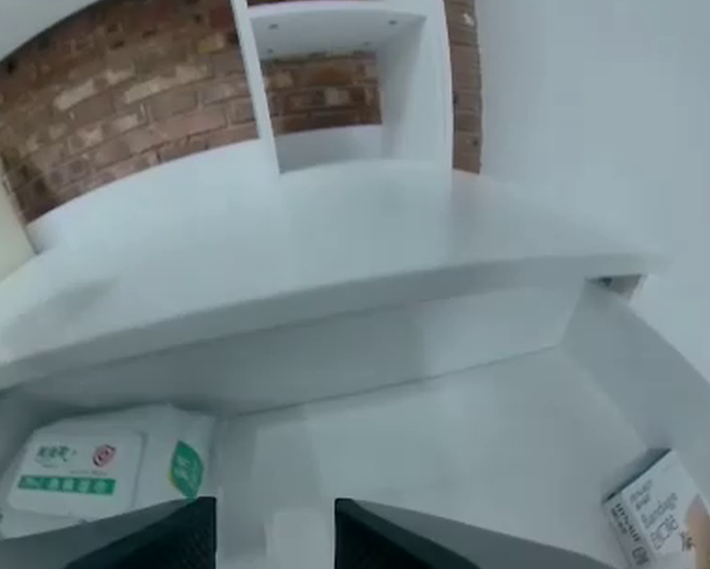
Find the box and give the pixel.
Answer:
[660,523]

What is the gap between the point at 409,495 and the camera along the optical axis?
146 millimetres

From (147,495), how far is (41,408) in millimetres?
130

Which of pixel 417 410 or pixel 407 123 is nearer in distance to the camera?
pixel 417 410

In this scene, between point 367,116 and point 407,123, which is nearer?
point 407,123

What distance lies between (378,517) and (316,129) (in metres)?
0.75

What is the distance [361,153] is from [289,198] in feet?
1.25

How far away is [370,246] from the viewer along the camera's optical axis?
0.18m

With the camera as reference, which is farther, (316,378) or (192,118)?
(192,118)

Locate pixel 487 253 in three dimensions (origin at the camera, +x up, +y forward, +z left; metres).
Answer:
(0.020, 0.170, -0.078)

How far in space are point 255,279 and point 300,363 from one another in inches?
2.47

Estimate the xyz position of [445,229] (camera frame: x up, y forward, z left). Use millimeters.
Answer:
(39, 206, -63)

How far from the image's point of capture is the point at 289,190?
1.203ft

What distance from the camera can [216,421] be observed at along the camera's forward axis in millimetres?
170

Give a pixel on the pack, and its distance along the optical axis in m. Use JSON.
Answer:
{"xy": [93, 469], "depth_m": 0.098}

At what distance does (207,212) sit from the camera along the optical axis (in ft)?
1.03

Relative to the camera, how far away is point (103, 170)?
20.50 inches

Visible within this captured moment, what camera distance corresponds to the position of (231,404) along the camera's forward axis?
173 mm

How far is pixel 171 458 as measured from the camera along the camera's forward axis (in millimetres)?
122

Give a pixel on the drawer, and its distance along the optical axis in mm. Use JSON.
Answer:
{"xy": [471, 443], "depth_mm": 177}
